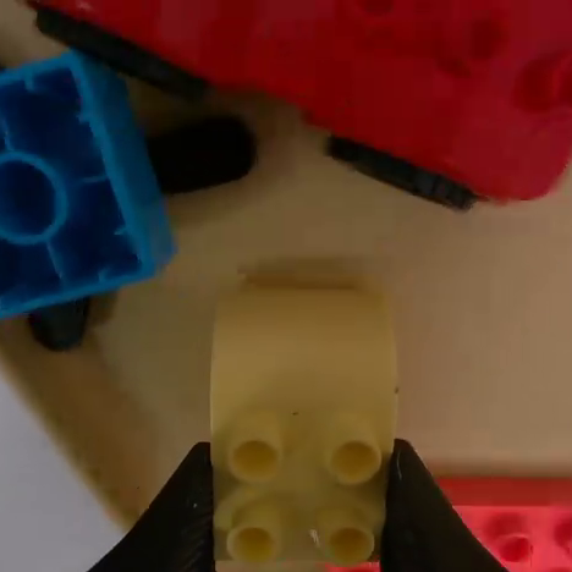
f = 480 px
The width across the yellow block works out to 3.1 centimeters.
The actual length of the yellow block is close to 5.6 centimeters.
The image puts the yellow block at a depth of 8.0 centimeters.
